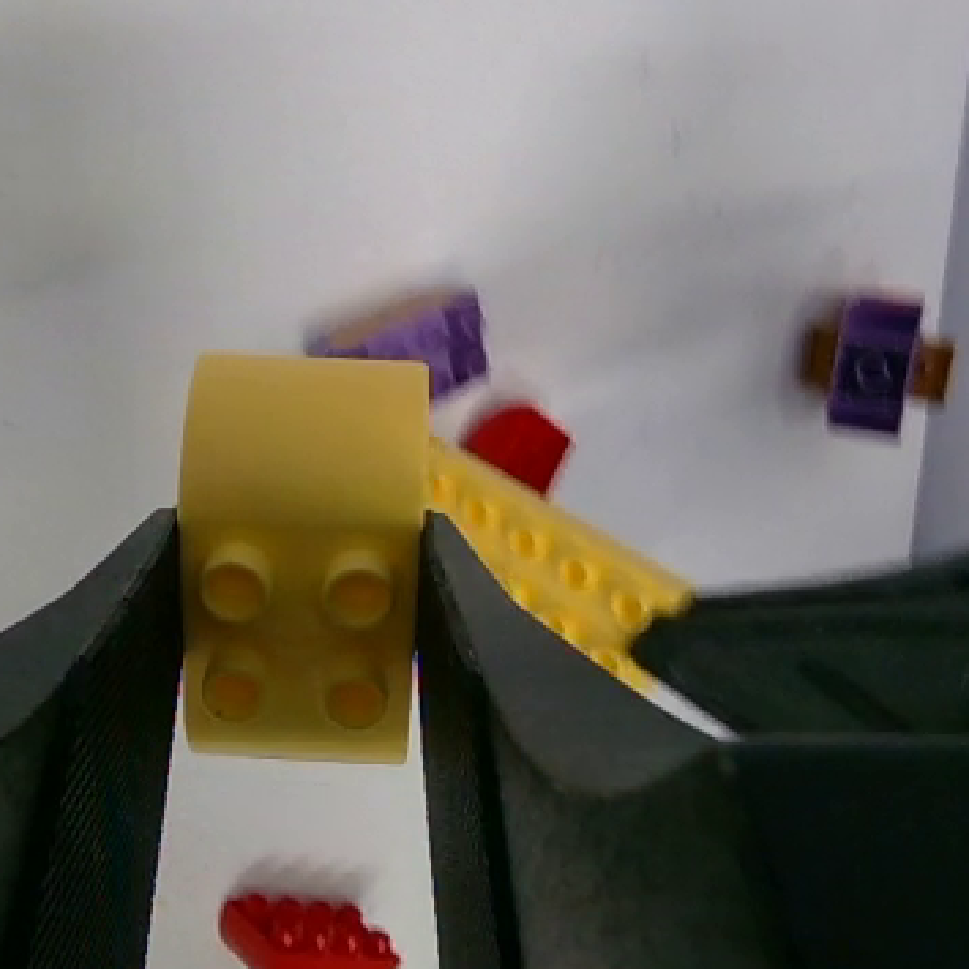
**Question:** Counting pixel rows from the top of the image, which of the purple lego seen at 883,326 or the yellow lego seen at 301,495 has the lower row index?
**Answer:** the purple lego

**Question:** If depth is the z coordinate along the optical axis, pointing away from the lens, is the depth of the red lego seen at 312,953 higher than that of the yellow lego seen at 301,495?
**Answer:** yes

**Question:** To stop the purple lego seen at 883,326 from being pushed sideways into the red lego seen at 312,953, which side of the purple lego seen at 883,326 should a stopper go on, left or right, as the camera sees it?
**Answer:** left

**Question:** To pass between the red lego seen at 312,953 and the purple lego seen at 883,326 without going around either, which side of the red lego seen at 312,953 should the fingers skim past, left or right?
**Answer:** right

**Question:** If objects in the photo were listed from top to bottom, which of the red lego seen at 312,953 or the purple lego seen at 883,326 would come earlier?
**Answer:** the purple lego

**Question:** To make the purple lego seen at 883,326 as far from the camera as the yellow lego seen at 301,495, which way would the purple lego seen at 883,326 need to move, away from the camera or toward the camera?
**Answer:** toward the camera

